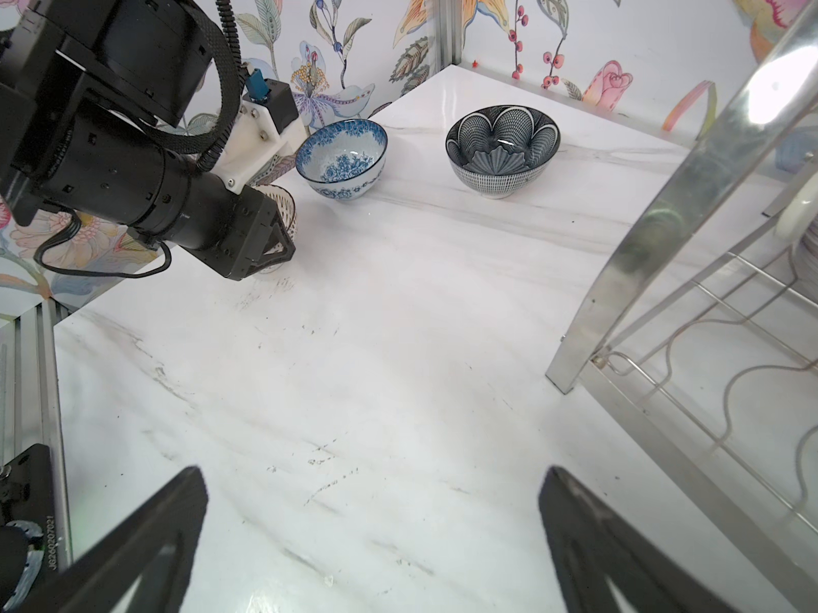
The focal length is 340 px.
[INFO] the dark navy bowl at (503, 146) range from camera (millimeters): 412
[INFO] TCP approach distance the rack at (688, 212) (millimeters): 84
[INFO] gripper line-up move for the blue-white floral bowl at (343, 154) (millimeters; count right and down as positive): (-30, -32)
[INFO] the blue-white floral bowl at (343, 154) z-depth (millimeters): 473
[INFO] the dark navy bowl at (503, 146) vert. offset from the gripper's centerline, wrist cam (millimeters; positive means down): -47
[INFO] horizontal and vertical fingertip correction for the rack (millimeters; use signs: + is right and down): (141, -49)
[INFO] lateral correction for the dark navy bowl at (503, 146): right
